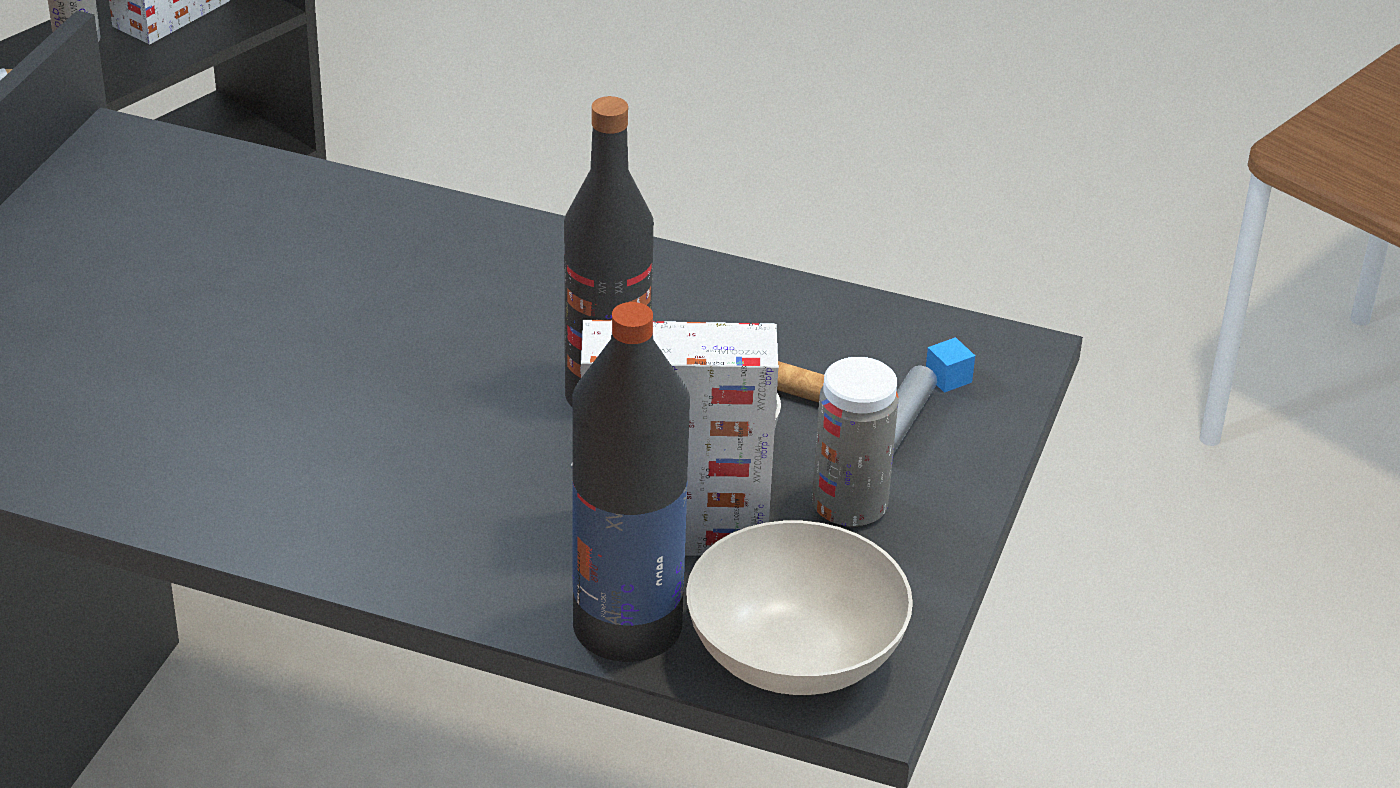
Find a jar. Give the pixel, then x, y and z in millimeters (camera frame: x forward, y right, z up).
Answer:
(855, 441), at (2110, 127, -39)

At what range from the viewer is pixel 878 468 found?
2135 mm

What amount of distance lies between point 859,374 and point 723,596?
0.703 ft

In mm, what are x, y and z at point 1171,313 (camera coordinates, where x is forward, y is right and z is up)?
(3718, 678, 116)

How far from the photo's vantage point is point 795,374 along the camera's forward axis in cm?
229.5

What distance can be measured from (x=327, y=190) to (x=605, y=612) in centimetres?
70.7

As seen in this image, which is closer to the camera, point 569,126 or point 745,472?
point 745,472

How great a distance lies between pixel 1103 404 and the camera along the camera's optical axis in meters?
3.55

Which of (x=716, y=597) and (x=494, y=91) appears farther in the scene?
(x=494, y=91)

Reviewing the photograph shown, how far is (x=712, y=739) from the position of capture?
3038mm

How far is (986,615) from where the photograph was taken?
10.552 ft

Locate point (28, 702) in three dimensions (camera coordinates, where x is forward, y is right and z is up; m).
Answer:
(2.803, -0.728, -0.334)

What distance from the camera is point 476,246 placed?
2474mm

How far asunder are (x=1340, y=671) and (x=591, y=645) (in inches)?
55.80

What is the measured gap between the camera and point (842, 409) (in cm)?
209.8

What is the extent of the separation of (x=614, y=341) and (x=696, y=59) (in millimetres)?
2388

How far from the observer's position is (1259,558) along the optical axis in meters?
3.31

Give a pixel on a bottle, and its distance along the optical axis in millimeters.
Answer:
[604,236], 2158 millimeters

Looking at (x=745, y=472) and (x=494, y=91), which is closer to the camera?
(x=745, y=472)
